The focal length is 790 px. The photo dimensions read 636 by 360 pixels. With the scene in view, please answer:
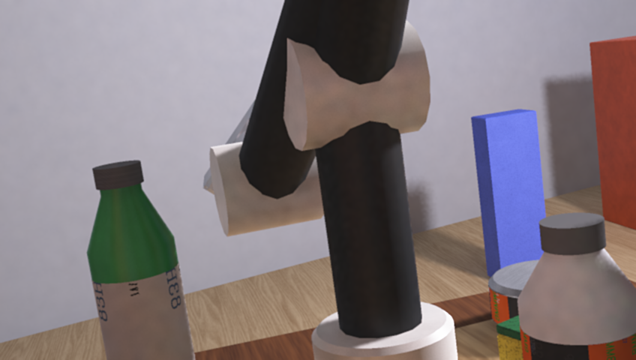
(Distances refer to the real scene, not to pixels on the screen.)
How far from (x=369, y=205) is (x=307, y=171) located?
0.123 meters

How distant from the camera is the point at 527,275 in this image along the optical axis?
59.9 centimetres

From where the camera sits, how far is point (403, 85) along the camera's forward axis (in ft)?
1.597

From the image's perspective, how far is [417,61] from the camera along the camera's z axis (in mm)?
488

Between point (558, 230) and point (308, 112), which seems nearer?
point (558, 230)

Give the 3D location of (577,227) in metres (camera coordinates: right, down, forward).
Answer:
(0.120, 0.022, 0.365)

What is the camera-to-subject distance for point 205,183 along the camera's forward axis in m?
0.772

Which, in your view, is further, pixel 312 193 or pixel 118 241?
pixel 312 193

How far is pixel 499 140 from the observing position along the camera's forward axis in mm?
2868

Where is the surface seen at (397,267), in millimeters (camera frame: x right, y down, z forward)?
(51, 56, 511)

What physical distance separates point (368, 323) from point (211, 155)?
21.3cm

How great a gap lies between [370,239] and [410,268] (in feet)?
0.124

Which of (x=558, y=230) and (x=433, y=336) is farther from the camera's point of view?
(x=433, y=336)

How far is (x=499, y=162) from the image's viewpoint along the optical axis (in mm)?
2879

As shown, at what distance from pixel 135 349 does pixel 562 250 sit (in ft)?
0.875

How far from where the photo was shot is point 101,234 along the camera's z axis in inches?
19.13

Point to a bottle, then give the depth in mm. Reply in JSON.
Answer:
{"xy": [577, 295], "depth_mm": 363}

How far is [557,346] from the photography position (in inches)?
14.42
